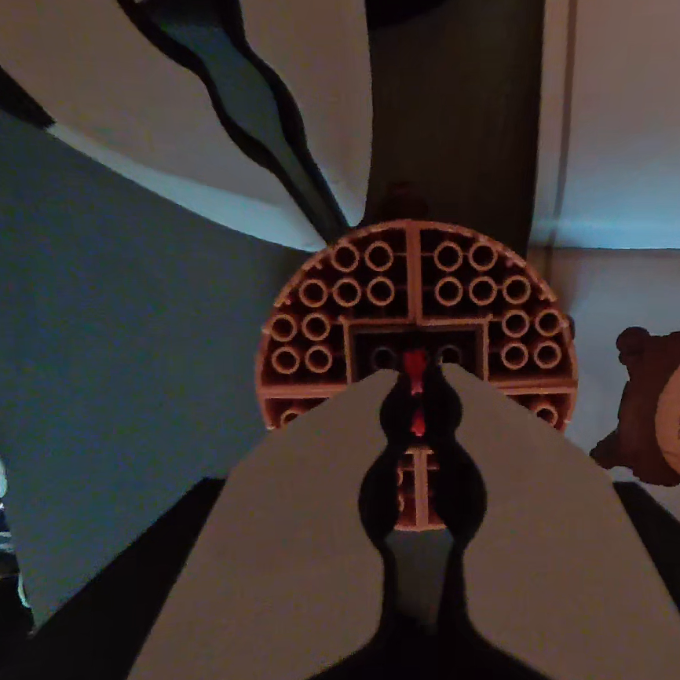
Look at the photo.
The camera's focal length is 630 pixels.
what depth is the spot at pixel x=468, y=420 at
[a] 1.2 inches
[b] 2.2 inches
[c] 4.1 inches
[c]
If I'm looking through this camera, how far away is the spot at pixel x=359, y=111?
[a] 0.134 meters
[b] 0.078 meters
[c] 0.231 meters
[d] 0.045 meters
[a]
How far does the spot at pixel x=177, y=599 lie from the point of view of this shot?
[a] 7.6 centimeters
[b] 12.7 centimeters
[a]
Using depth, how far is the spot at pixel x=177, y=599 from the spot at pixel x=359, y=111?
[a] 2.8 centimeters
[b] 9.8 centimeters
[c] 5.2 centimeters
[b]
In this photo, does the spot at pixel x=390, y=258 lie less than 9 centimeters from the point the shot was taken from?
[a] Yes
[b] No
[b]
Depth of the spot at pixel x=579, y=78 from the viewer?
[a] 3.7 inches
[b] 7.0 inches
[b]
